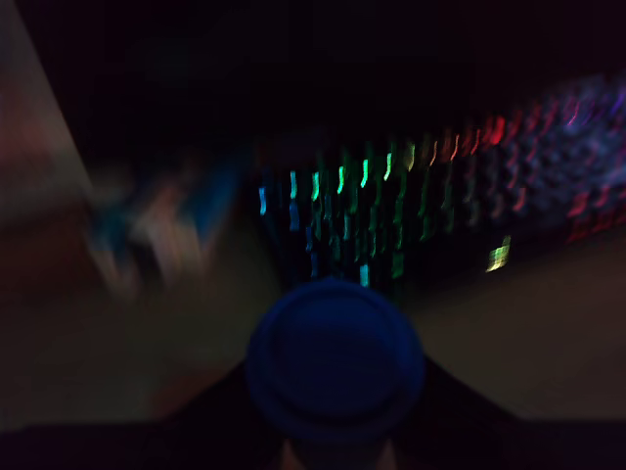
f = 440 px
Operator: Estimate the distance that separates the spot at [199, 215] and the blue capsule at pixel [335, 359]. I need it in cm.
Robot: Approx. 21 cm
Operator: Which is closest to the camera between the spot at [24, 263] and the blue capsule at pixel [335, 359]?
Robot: The blue capsule at pixel [335, 359]
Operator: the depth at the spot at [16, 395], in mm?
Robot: Approx. 238 mm
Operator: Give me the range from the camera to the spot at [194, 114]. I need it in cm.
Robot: Approx. 20 cm
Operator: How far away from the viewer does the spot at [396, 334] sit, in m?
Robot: Approx. 0.09 m
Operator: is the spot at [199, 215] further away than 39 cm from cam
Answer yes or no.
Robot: No
